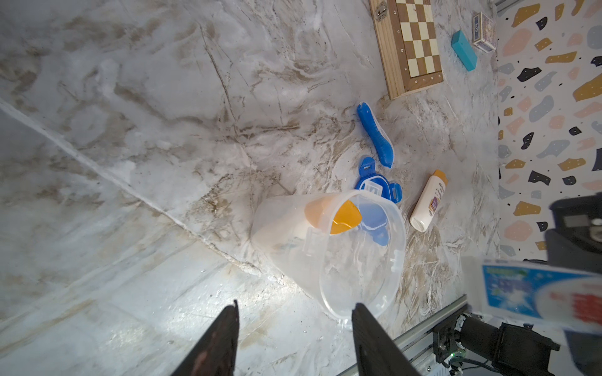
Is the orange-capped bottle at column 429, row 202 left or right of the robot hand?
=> Right.
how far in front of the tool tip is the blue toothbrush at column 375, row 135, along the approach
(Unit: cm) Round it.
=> Looks like 27 cm.
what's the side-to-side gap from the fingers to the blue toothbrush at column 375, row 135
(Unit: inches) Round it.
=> That's 5 in to the right.
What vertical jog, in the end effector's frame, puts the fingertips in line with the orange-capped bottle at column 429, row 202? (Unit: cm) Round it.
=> Go 10 cm down.
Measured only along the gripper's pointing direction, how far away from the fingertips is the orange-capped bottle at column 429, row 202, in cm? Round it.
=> 28 cm.
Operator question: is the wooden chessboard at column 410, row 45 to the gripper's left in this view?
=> no
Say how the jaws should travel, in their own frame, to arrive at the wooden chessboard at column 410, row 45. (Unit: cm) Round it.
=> The gripper should go 18 cm to the right, 14 cm up and 34 cm forward.
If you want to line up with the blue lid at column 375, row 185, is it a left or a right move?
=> Confirmed: right.
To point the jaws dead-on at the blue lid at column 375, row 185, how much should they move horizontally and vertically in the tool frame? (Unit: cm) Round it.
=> The in-plane displacement from the gripper axis to the blue lid at column 375, row 185 amounts to 12 cm to the right and 5 cm down.
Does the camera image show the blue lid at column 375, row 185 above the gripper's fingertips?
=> Yes.
